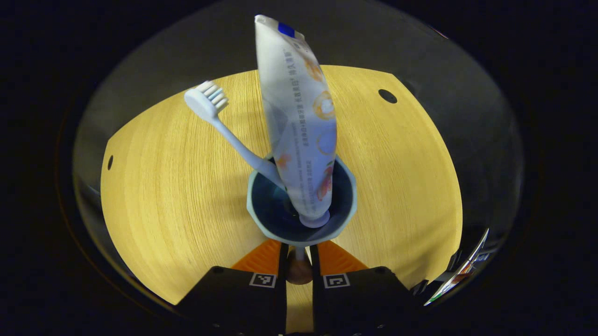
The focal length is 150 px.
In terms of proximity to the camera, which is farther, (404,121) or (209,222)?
(404,121)

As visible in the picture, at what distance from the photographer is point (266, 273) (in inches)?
2.71

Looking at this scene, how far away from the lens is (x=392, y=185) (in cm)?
20.9

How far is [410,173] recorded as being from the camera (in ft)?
0.707

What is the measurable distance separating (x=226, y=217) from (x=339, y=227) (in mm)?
151

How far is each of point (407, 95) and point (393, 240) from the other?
409 millimetres

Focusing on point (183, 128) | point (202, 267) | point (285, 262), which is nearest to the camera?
point (285, 262)

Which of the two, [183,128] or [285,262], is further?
[183,128]

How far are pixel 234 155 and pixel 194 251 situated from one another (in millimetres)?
182

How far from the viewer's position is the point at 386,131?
9.34 inches

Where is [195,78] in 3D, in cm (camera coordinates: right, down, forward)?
(-22.6, -22.9, 20.4)

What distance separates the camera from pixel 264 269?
0.073 metres

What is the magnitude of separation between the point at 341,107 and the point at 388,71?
0.307 meters

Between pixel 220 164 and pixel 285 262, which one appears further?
pixel 220 164

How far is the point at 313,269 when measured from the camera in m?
0.075

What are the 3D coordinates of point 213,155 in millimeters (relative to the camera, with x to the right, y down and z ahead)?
(-127, -26, 196)

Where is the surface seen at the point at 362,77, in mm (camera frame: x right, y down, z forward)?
(158, -264, 277)

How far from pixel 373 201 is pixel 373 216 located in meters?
0.026

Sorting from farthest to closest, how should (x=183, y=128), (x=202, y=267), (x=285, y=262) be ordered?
(x=183, y=128), (x=202, y=267), (x=285, y=262)

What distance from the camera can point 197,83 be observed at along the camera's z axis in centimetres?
22.2

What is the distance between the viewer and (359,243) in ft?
0.600

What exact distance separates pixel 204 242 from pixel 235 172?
0.417 feet

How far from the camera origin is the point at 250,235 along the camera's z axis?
0.557 feet
